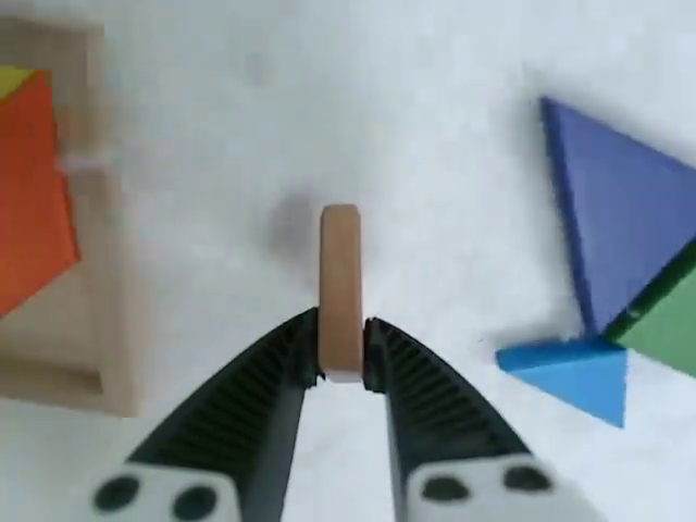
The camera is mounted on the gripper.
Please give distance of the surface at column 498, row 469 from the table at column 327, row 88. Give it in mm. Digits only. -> 81
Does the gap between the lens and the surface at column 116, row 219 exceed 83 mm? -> Yes
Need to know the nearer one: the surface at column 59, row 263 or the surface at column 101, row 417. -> surface at column 59, row 263
